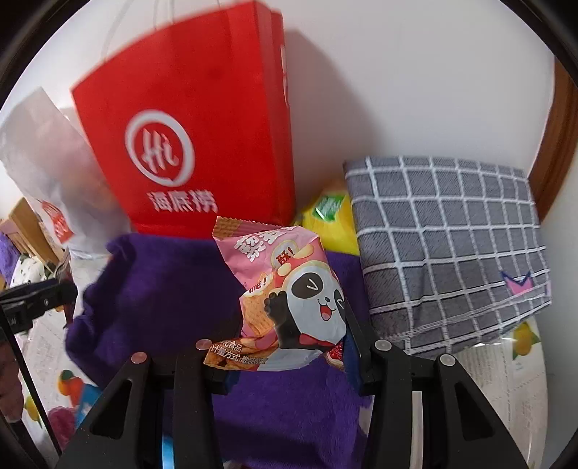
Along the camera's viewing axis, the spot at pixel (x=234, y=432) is 13.1 cm out.
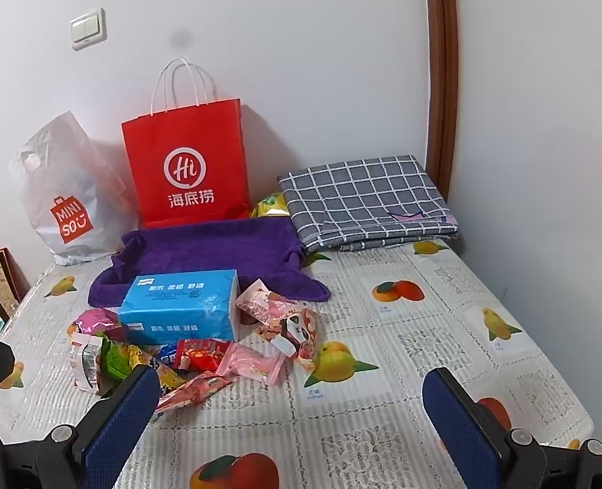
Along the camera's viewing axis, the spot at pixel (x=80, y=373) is 27.9 cm out.
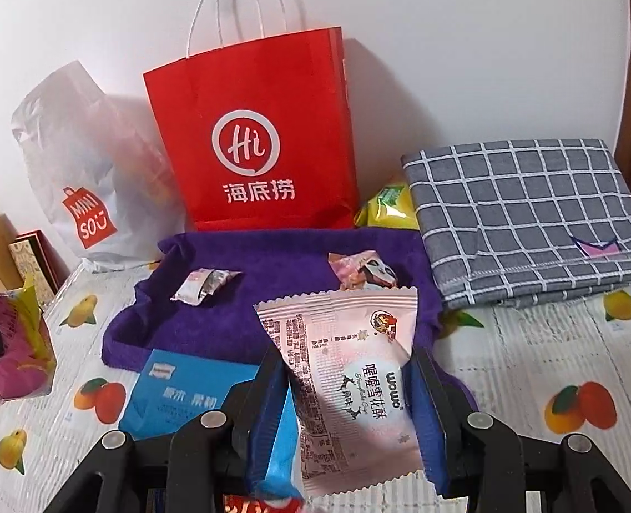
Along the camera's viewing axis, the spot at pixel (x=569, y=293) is 30.2 cm out.
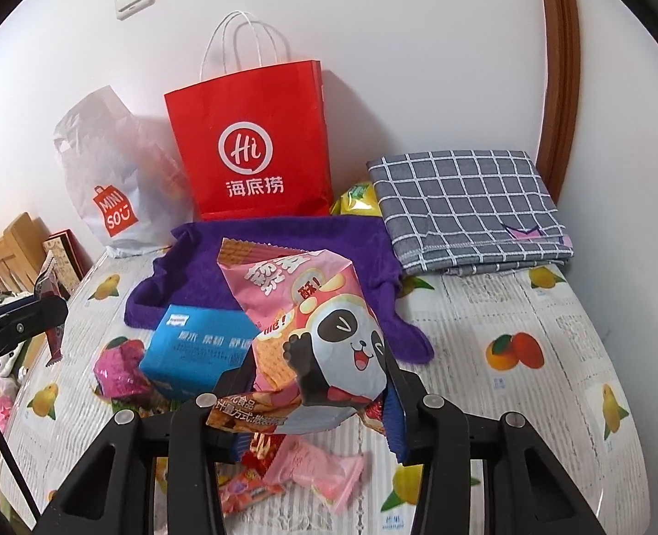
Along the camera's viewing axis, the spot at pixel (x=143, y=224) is 41.1 cm out.
